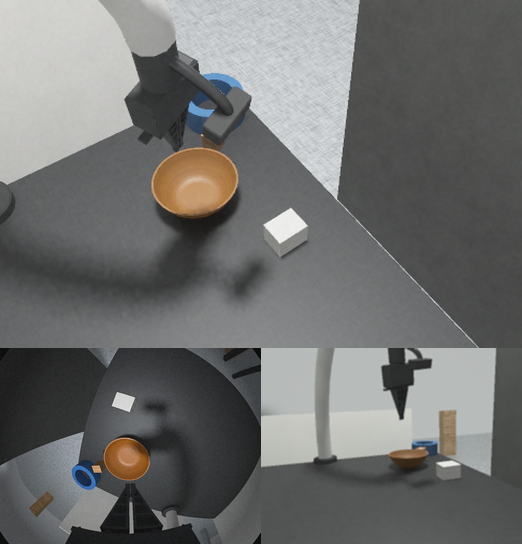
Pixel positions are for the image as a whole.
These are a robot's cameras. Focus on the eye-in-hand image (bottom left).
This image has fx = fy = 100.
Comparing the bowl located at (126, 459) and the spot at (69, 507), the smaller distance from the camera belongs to the bowl located at (126, 459).
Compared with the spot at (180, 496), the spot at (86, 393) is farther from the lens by 12 inches.
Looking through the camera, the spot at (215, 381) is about 7 inches away.
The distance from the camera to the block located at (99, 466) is 12 inches.
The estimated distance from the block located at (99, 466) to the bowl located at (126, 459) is 4 inches.
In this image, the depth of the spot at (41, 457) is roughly 53 inches.
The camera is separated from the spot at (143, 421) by 11 inches.
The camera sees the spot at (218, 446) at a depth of 10 inches.
